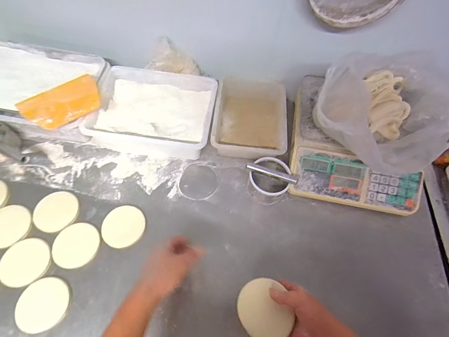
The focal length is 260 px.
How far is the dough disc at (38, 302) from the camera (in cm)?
52.9
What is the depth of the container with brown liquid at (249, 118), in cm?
75.4
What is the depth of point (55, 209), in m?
0.627
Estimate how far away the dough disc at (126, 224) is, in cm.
61.8
